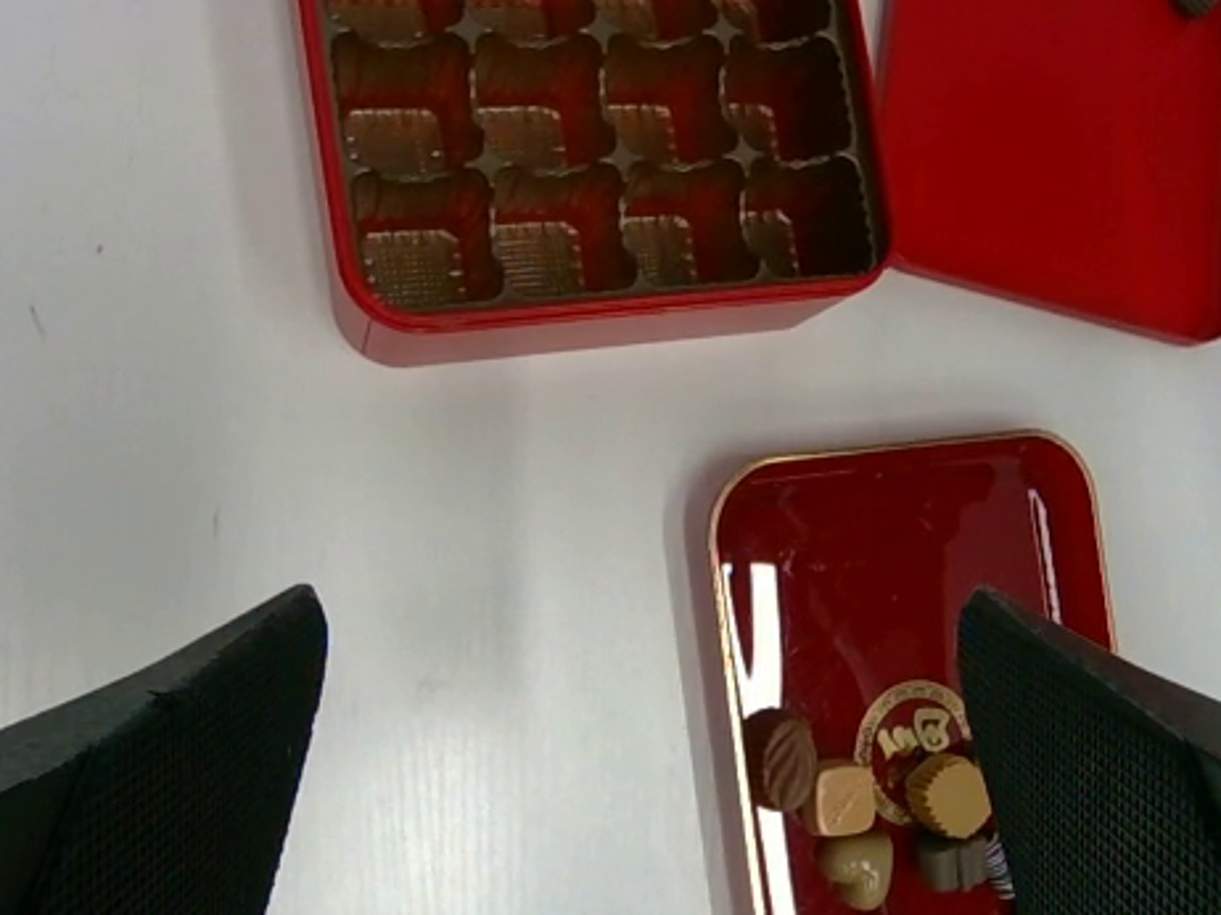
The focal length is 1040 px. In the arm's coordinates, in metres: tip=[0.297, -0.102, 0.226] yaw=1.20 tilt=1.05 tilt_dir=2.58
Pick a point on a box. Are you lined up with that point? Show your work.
Box: pixel (585, 321)
Going straight down, the gripper lands at: (448, 629)
Gap right in the picture ≈ 0.033 m
Gap up in the picture ≈ 0.094 m
Picture right, in the arm's axes = (cos(yaw), sin(yaw)) = (cos(1.20), sin(1.20)) = (0.362, 0.932)
Picture up, in the arm's axes = (-sin(yaw), cos(yaw)) = (-0.932, 0.362)
Move = gap right × picture right + gap up × picture up = 0.033 × (0.362, 0.932) + 0.094 × (-0.932, 0.362) = (-0.076, 0.065) m
Goal = tip + move = (0.297, -0.102) + (-0.076, 0.065) = (0.221, -0.037) m
Distance to move = √((-0.076)² + 0.065²) = 0.100 m
Lined up (within 0.02 m)? 0.100 ≥ 0.02, so no
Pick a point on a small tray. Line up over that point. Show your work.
Small tray: pixel (873, 540)
Going straight down, the gripper lands at: (448, 629)
Gap right in the picture ≈ 0.161 m
Gap up in the picture ≈ 0.034 m
Picture right, in the arm's axes = (cos(yaw), sin(yaw)) = (cos(1.20), sin(1.20)) = (0.362, 0.932)
Picture up, in the arm's axes = (-sin(yaw), cos(yaw)) = (-0.932, 0.362)
Move = gap right × picture right + gap up × picture up = 0.161 × (0.362, 0.932) + 0.034 × (-0.932, 0.362) = (0.027, 0.162) m
Goal = tip + move = (0.297, -0.102) + (0.027, 0.162) = (0.324, 0.060) m
Distance to move = √(0.027² + 0.162²) = 0.164 m
Lined up already (within 0.02 m)? 0.164 ≥ 0.02, so no
